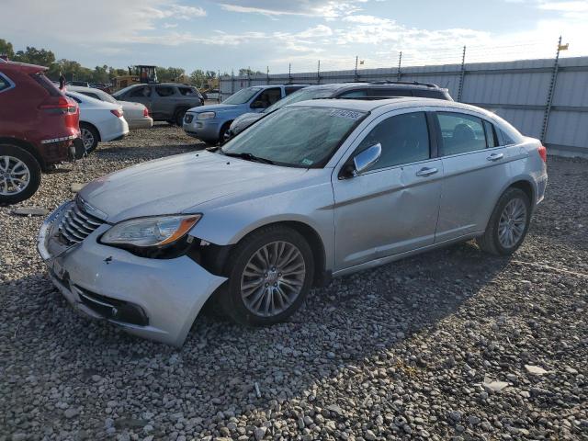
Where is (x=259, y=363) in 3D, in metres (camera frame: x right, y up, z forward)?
(-0.22, -0.91, 3.02)

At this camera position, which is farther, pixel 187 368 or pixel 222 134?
pixel 222 134

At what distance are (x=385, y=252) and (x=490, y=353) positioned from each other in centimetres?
110

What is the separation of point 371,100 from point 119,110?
8442 mm

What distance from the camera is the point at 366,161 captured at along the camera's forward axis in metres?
3.53

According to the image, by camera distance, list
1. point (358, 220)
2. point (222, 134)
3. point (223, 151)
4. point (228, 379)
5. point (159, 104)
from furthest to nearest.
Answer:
1. point (159, 104)
2. point (222, 134)
3. point (223, 151)
4. point (358, 220)
5. point (228, 379)

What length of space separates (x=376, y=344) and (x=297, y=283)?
70 cm

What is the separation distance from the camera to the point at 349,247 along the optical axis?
3.66m

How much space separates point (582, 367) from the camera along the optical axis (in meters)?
3.14

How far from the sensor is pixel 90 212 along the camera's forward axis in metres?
3.29

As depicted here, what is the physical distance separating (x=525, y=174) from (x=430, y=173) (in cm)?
150

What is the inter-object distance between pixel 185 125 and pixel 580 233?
10332 mm

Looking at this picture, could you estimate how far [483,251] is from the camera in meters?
5.05

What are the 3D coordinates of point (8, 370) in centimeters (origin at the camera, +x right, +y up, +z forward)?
(-171, -90, 283)

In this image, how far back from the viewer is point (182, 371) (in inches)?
114

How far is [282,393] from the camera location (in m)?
2.73

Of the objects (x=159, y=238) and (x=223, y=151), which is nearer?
(x=159, y=238)

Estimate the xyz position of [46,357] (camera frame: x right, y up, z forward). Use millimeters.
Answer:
(-1559, -865, 2980)

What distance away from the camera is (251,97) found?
13031mm

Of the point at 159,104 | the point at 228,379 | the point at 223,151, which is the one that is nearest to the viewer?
the point at 228,379

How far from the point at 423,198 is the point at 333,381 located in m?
1.86

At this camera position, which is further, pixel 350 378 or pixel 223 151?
pixel 223 151

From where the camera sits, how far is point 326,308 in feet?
12.5
